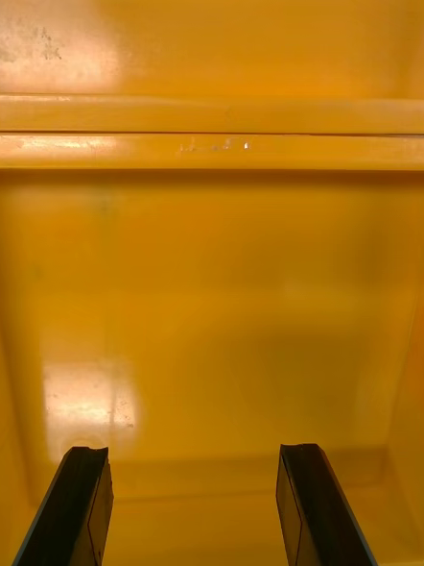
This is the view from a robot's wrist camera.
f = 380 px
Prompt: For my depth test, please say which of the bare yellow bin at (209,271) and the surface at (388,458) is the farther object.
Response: It would be the surface at (388,458).

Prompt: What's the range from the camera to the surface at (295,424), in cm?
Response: About 30.7 centimetres.

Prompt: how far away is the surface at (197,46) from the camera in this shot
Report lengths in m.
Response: I'd estimate 0.214 metres.

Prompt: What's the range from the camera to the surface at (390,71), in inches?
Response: The surface at (390,71) sits about 9.0 inches away.

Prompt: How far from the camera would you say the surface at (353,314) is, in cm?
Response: It's about 27.9 centimetres away.

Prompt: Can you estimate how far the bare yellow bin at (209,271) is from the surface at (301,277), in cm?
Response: Around 6.5 centimetres.

